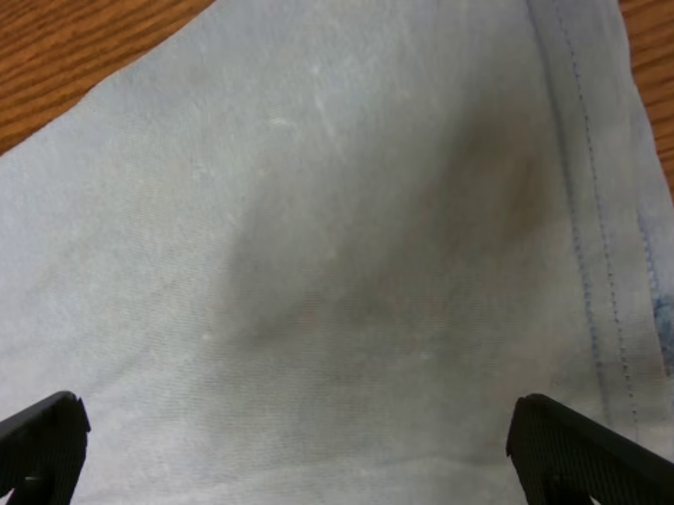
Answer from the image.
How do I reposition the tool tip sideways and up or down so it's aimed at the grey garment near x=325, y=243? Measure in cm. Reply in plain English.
0.8 centimetres to the right and 1.2 centimetres up, then it's aligned.

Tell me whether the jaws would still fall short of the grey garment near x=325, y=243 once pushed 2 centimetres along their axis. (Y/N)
Y

